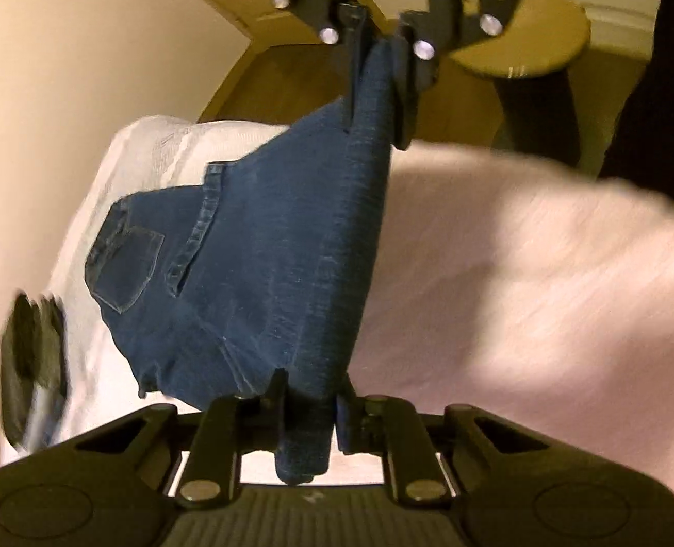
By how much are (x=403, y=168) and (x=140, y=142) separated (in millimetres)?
621

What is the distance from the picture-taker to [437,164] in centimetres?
28.3

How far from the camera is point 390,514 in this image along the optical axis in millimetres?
55

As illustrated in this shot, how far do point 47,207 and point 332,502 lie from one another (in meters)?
1.916

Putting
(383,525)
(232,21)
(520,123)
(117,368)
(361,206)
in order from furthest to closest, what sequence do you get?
1. (232,21)
2. (520,123)
3. (117,368)
4. (361,206)
5. (383,525)

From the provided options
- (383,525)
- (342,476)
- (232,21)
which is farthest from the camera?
(232,21)

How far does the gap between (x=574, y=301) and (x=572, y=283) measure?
11 mm

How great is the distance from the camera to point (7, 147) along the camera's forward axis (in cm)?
112.4

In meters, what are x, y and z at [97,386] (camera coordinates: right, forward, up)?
(-0.373, 0.495, -0.172)

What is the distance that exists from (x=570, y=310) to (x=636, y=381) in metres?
0.059

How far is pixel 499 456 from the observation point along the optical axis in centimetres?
6.7

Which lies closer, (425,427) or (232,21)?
(425,427)

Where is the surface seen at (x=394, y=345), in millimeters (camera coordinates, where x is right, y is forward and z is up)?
(39, 252, -48)

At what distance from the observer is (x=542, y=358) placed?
19.5 centimetres

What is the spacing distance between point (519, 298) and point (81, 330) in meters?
0.708

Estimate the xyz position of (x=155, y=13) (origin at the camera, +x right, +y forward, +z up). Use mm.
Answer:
(-842, 1368, 1269)

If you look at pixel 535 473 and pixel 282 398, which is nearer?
pixel 535 473

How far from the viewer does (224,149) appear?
47.2 cm

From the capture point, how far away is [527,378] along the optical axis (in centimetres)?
19.6

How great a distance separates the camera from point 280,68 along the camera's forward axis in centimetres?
172.2

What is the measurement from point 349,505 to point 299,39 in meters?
2.019

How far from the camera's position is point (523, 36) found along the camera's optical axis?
0.503 metres

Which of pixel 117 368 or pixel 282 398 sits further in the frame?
pixel 117 368
